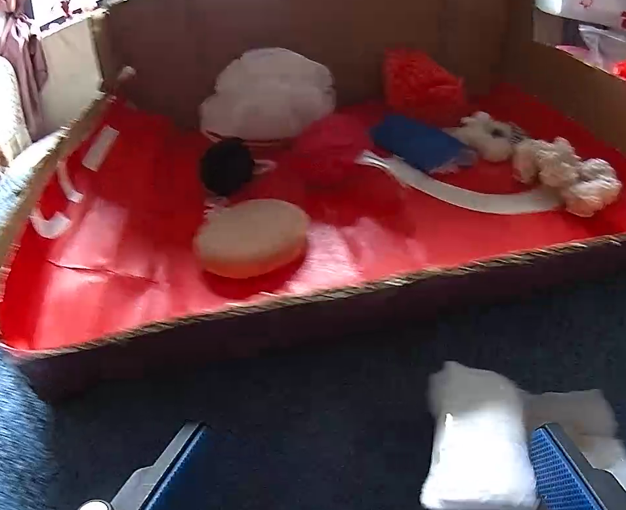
depth separation the spot at pixel 187,388 to the spot at pixel 407,246 (centimetres)	4.6
depth separation the spot at pixel 107,359 to the spot at pixel 500,67 (centimetres)	21.8
depth separation the spot at pixel 531,393 to the spot at pixel 249,38 (centimetres)	17.0
range to the spot at pixel 561,411 (centimetres)	11.4
3D dist the spot at pixel 561,411 to the spot at pixel 107,359 (centimetres)	15.6
